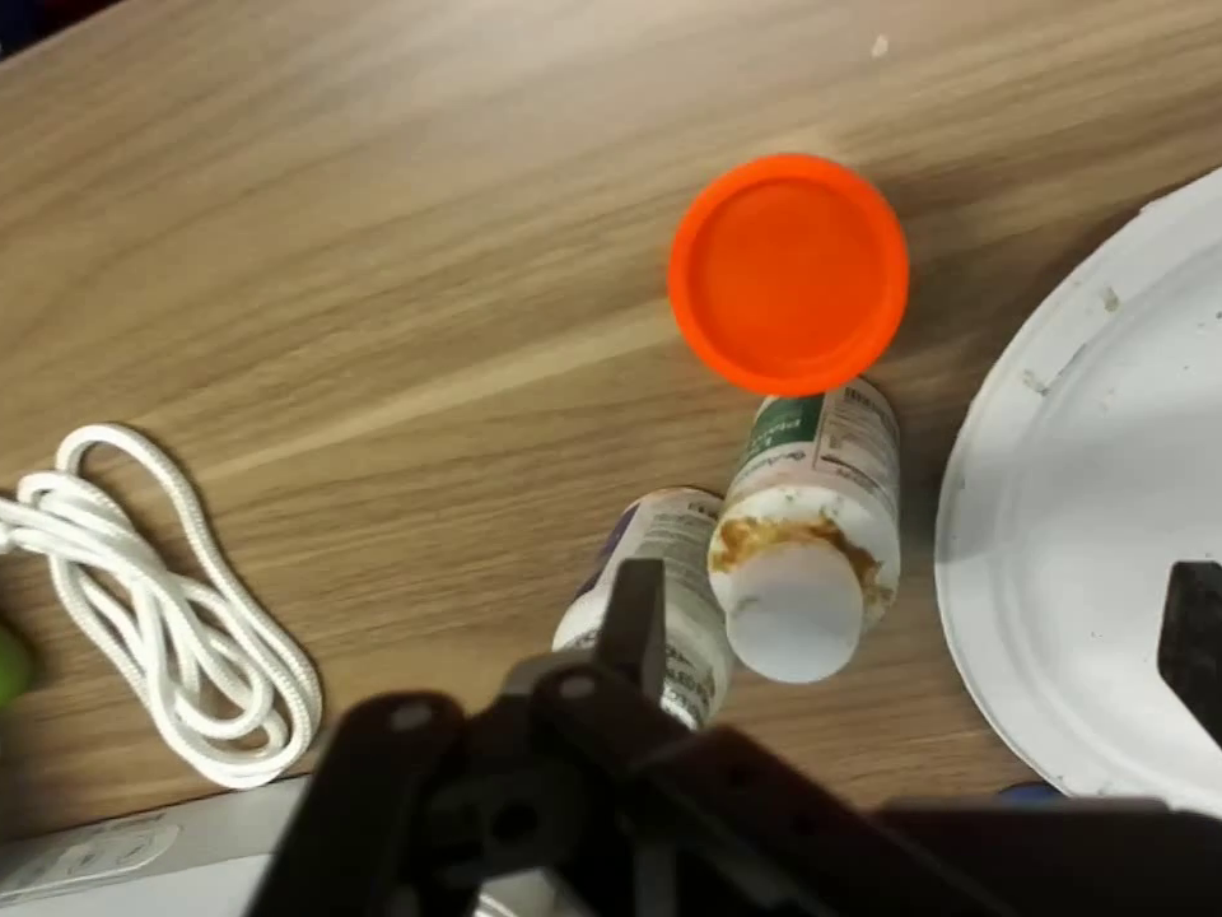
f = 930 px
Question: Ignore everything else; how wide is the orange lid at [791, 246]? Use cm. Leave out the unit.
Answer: 5.0

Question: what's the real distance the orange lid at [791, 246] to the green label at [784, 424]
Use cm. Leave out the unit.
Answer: 4.6

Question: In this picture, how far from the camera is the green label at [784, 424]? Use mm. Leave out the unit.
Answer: 223

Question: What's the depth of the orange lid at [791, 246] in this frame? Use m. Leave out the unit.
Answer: 0.195

